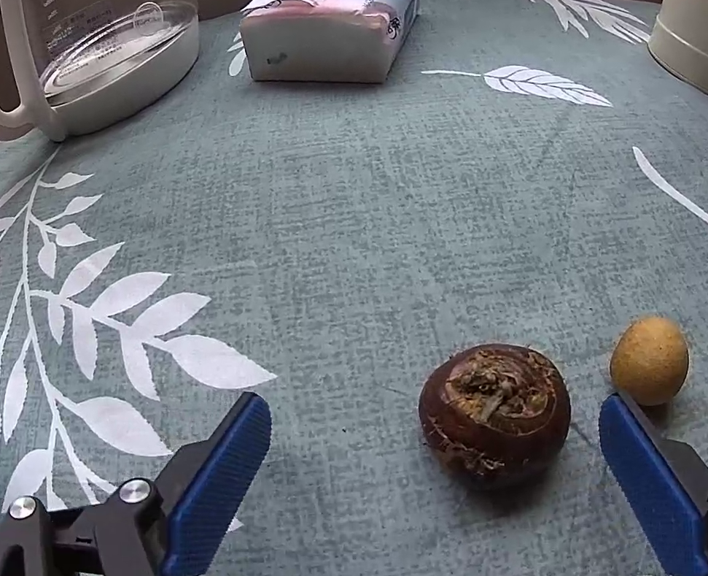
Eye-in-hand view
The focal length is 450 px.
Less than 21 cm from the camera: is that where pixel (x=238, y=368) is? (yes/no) Yes
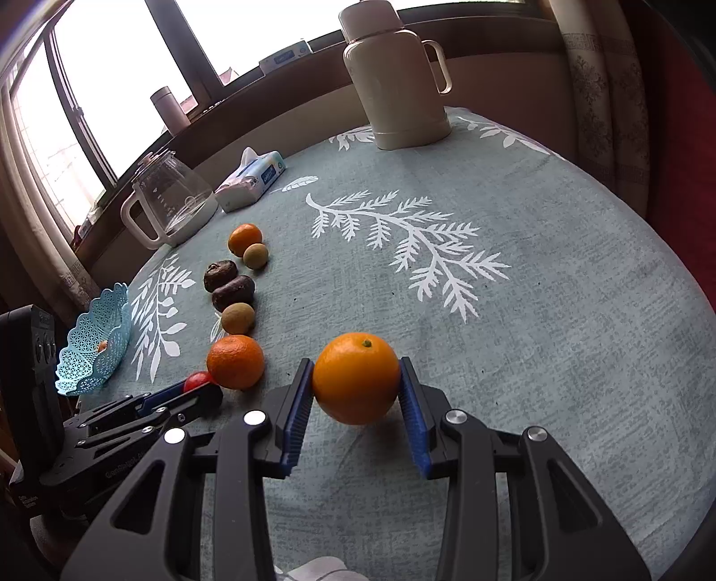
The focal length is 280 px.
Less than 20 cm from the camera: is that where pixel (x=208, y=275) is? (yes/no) No
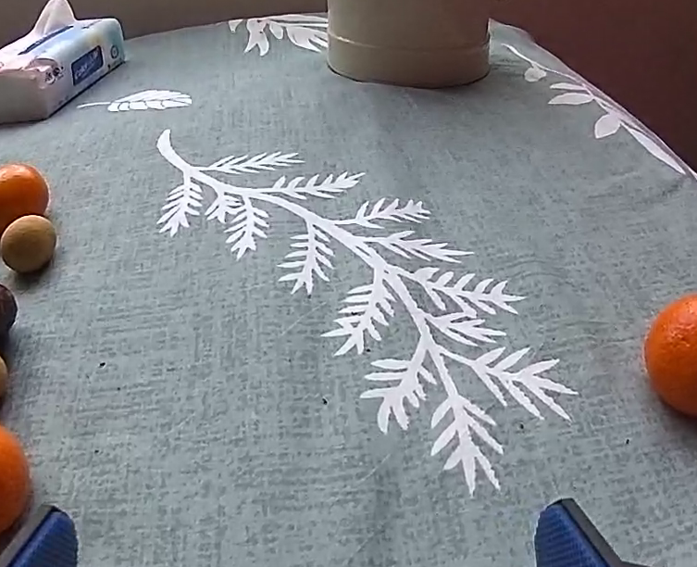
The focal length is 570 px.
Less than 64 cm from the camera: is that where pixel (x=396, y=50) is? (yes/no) Yes
